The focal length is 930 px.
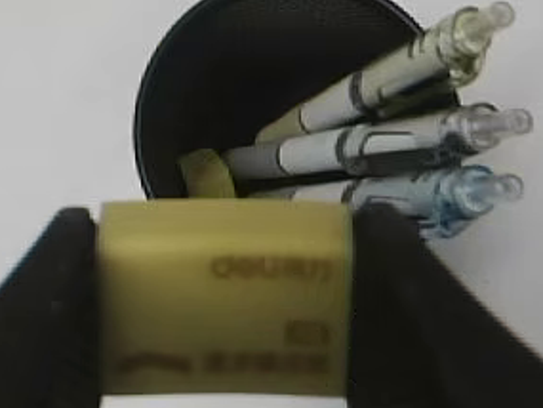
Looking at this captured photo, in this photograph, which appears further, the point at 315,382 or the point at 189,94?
the point at 189,94

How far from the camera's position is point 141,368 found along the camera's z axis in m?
0.116

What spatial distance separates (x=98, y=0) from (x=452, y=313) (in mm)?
269

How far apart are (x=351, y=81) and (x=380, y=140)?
2.3 centimetres

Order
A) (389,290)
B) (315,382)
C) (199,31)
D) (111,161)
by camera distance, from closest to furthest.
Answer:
(389,290) < (315,382) < (199,31) < (111,161)

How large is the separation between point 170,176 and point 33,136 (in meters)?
0.086

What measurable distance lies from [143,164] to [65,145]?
10.2cm

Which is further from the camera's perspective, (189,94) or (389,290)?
(189,94)

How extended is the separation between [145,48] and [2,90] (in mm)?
54

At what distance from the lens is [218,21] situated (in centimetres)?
24.5

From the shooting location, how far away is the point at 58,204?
326 mm

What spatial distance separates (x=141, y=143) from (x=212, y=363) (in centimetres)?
12.5

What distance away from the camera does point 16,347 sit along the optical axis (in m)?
0.086

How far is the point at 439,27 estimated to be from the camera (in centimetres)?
21.6

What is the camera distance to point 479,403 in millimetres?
79

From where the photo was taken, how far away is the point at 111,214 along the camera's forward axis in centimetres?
11.5

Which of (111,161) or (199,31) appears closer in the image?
(199,31)

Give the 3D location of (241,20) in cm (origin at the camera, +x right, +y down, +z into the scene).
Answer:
(-0.8, -5.0, 25.0)

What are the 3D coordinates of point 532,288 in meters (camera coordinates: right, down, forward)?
(0.085, 0.027, 0.316)

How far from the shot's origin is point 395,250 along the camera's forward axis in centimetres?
10.5

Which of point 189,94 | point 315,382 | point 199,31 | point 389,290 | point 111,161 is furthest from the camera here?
point 111,161

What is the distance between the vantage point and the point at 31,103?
331 mm

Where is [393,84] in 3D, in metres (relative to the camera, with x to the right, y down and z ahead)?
(0.031, -0.030, 0.237)
